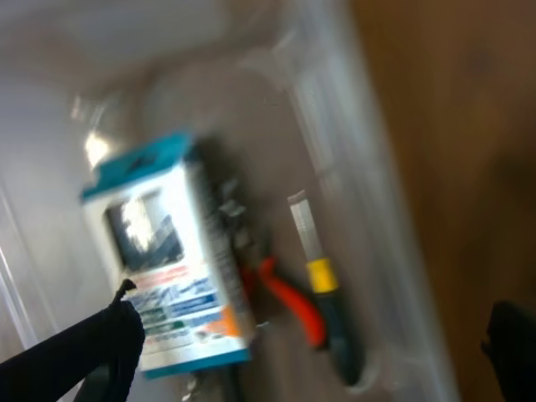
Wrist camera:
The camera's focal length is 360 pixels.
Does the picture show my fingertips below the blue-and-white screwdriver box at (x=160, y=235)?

yes

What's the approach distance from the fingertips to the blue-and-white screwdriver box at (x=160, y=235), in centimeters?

11.1

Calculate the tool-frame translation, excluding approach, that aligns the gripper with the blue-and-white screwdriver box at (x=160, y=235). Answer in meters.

left: 0.089; down: 0.035

